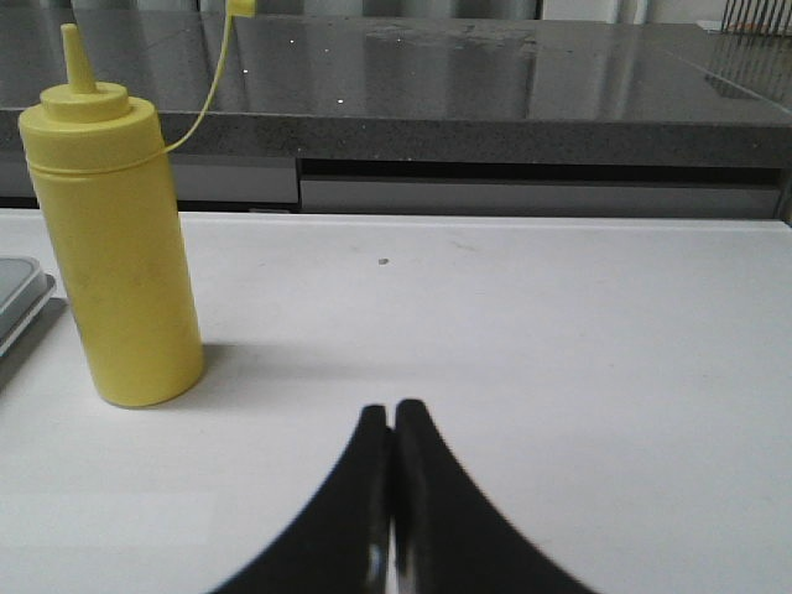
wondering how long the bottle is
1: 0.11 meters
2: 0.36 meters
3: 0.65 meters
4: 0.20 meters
4: 0.20 meters
